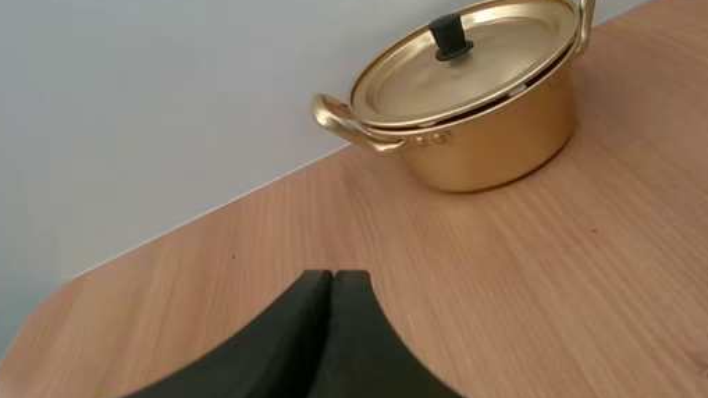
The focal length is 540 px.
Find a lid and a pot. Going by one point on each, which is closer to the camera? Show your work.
Lid: pixel (477, 54), depth ~ 36.0 cm
Pot: pixel (469, 96), depth ~ 32.4 cm
Depths: 32.4 < 36.0
Closer: pot
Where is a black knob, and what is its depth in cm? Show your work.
Position in the image: (447, 29)
Edge pixels: (439, 19), (457, 56)
Size in pixels = sqrt((457 - 439)**2 + (56 - 19)**2) = 41 px
Real size ~ 2.8 cm
Distance = focal length * real size / size in pixels = 540 * 2.8 / 41 = 36.9 cm
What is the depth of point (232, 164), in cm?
50.1
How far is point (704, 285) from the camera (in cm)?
24.4
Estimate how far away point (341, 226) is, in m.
0.409
